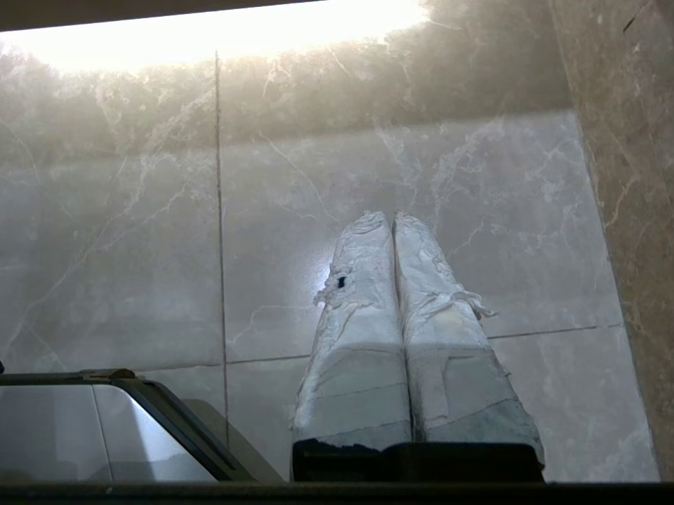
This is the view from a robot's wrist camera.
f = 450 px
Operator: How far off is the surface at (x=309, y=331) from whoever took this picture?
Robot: around 65.0 centimetres
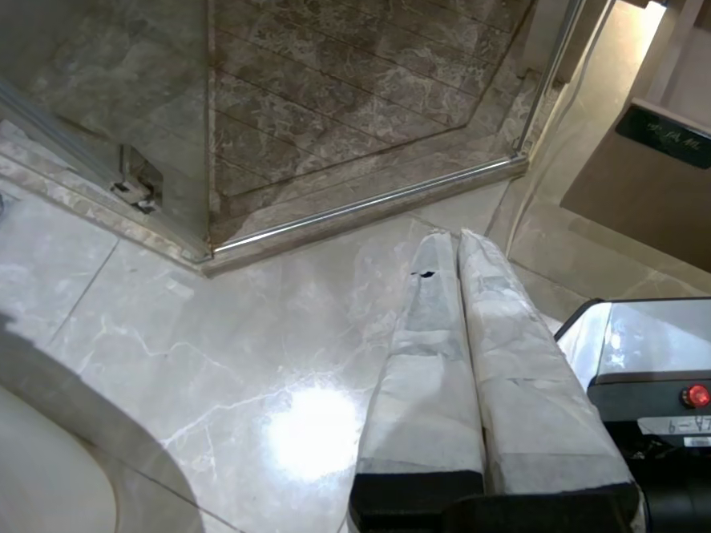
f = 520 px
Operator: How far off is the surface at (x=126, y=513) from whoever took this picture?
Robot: around 82.4 centimetres
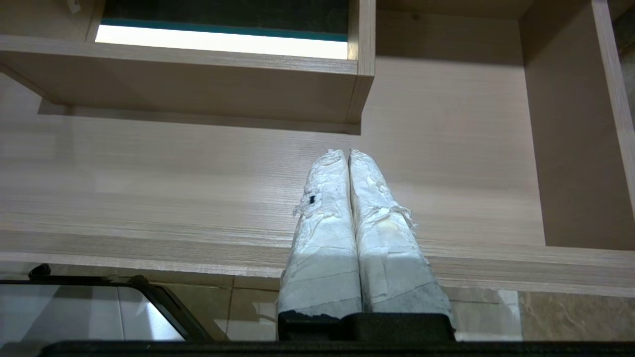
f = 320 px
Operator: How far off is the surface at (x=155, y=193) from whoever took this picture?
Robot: around 41.5 centimetres
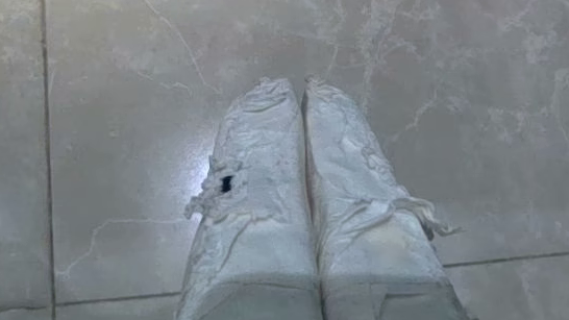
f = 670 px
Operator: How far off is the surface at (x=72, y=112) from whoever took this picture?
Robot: around 66.6 centimetres
